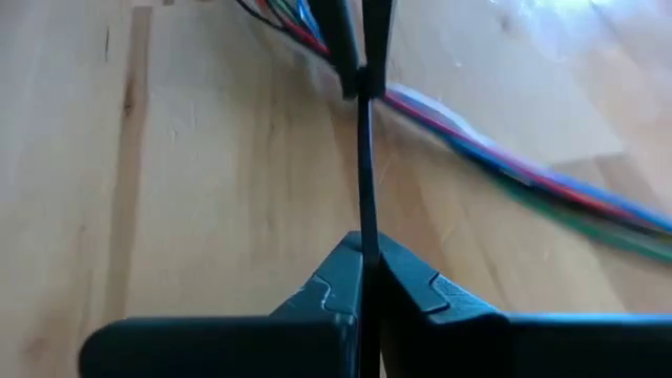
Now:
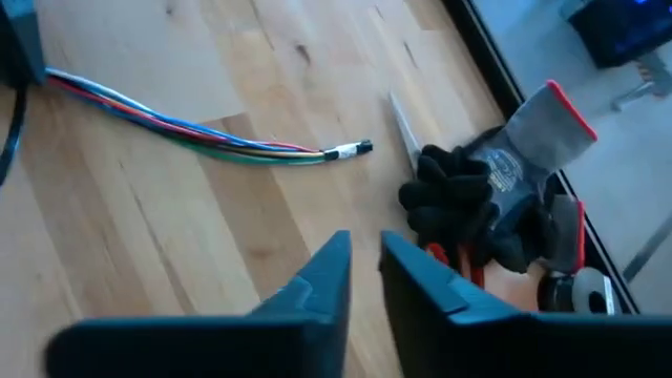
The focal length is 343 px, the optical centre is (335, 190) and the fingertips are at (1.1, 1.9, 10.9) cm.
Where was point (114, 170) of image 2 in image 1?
[457, 216]
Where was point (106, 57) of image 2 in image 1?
[440, 72]
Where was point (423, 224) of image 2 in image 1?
out of view
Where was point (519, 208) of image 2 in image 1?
out of view
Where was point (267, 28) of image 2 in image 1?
[627, 40]
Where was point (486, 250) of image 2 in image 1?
out of view
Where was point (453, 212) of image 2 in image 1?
out of view
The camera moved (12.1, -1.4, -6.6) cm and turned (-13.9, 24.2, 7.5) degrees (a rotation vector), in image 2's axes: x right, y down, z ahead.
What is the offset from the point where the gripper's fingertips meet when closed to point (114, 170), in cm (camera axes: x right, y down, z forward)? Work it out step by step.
In image 1: (457, 216)
Lens distortion: small
Corrected for the turn = (457, 216) rotated by (13.9, -24.2, -7.5) degrees = (304, 126)
Shift in x = 304 - 114 = 190 px
Pixels from centre = 304 - 335 = -31 px
Depth = (focal length * move right - pixels from centre * move ahead) / shift = (343 * 12.1 - (-31) * (-6.6)) / 190 = (4150.3 - 204.6) / 190 = 3945.7 / 190 = 20.8 cm
Right of the camera: about -13.6 cm
Down from the camera: about -1.2 cm
From the fingertips = (right, down, depth) - fingertips = (-13.6, -1.2, 20.8) - (1.1, 1.9, 10.9) = (-14.7, -3.1, 9.9) cm
Between the fingers? no
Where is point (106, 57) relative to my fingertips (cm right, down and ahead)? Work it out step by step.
In image 1: (440, 72)
Lens distortion: small
Corrected for the turn = (440, 72) rotated by (13.9, -24.2, -7.5) degrees = (271, -32)
Shift in x = 271 - 106 = 165 px
Pixels from centre = 271 - 335 = -64 px
Depth = (focal length * move right - pixels from centre * move ahead) / shift = (343 * 12.1 - (-64) * (-6.6)) / 165 = (4150.3 - 422.4) / 165 = 3727.9 / 165 = 22.6 cm
Right of the camera: about -15.3 cm
Down from the camera: about -8.9 cm
From the fingertips = (right, down, depth) - fingertips = (-15.3, -8.9, 22.6) - (1.1, 1.9, 10.9) = (-16.4, -10.8, 11.7) cm
Between the fingers? no
